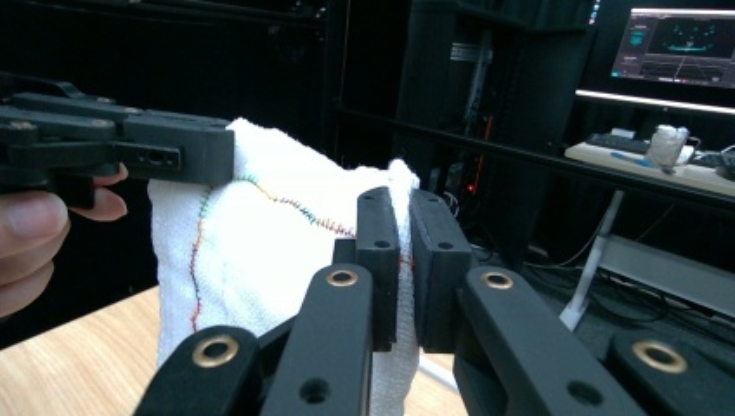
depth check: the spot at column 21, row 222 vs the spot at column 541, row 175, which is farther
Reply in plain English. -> The spot at column 541, row 175 sits farther back.
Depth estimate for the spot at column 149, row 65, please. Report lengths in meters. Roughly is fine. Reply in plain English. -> That's 1.1 metres.
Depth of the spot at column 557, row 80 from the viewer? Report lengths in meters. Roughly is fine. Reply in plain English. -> About 1.4 metres.
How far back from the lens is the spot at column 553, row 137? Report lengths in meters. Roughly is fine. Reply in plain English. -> Roughly 1.4 metres.
